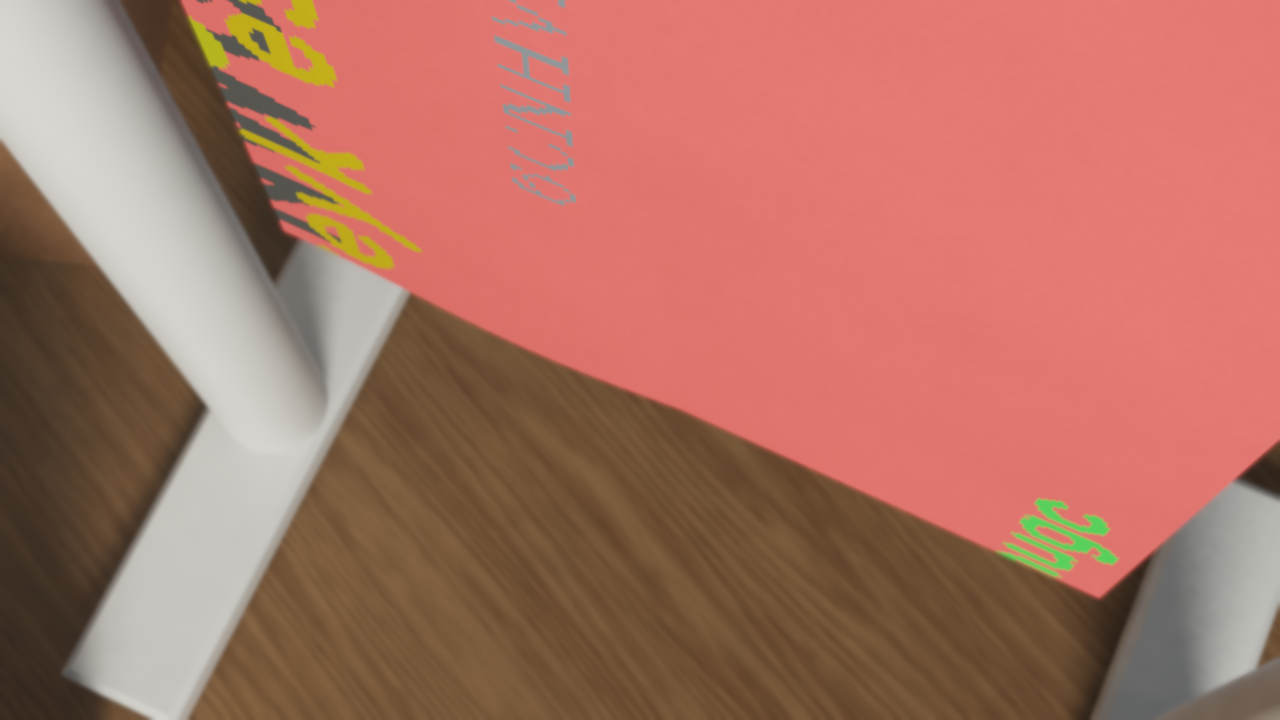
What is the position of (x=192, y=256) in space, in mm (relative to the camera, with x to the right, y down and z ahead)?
(-81, -19, 343)

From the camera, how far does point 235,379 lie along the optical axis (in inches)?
15.94

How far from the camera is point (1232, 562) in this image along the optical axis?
0.453 meters

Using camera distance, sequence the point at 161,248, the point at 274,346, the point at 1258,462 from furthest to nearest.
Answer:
the point at 1258,462
the point at 274,346
the point at 161,248

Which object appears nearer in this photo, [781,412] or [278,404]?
[781,412]

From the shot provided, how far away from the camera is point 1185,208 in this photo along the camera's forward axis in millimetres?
143

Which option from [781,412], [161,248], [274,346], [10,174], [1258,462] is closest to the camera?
[781,412]

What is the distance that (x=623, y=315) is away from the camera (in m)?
0.220

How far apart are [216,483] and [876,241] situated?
31.6 cm

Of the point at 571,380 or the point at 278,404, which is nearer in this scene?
the point at 278,404

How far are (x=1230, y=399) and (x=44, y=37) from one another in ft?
0.557

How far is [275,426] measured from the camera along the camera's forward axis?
442 mm

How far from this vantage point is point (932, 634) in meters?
0.460

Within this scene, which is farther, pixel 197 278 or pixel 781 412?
pixel 197 278

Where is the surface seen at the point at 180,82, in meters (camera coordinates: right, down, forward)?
(-0.122, -0.074, 0.505)

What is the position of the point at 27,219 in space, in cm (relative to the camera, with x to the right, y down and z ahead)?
(-14.9, -3.4, 46.2)

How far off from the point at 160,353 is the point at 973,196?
1.178 ft

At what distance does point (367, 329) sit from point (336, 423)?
2.5cm

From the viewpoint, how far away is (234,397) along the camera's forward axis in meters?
0.416

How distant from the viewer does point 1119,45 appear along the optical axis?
0.128 meters

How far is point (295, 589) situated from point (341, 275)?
7.9cm

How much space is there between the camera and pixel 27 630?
46.1 cm

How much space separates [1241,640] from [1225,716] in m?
0.121
